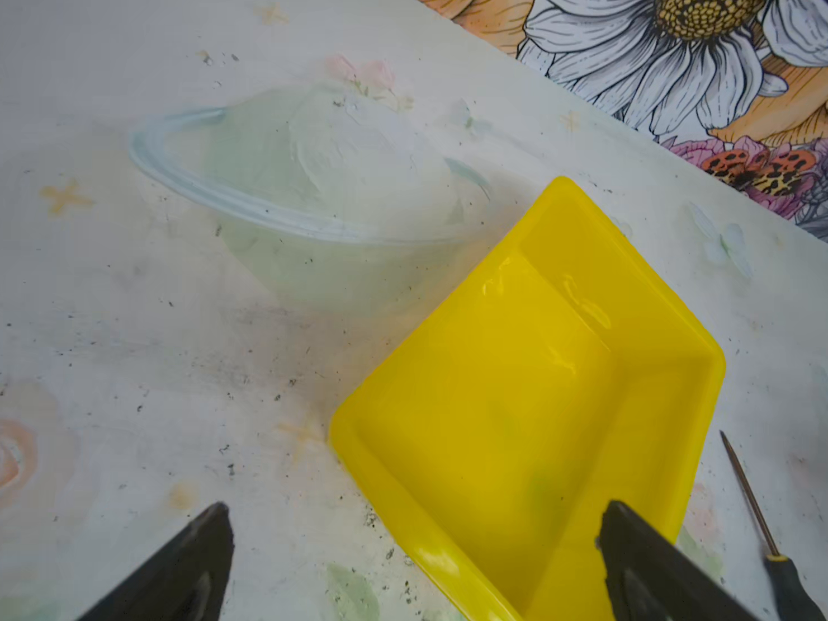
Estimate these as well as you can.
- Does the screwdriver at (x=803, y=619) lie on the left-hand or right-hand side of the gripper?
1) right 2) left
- 1)
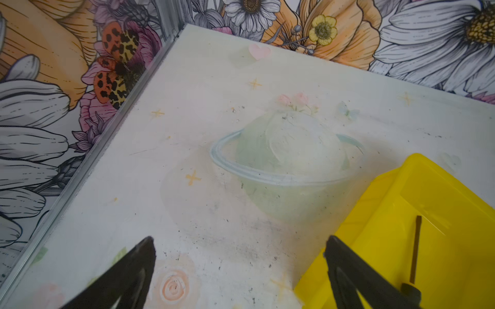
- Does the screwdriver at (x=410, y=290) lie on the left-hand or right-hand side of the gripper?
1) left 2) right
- 2)
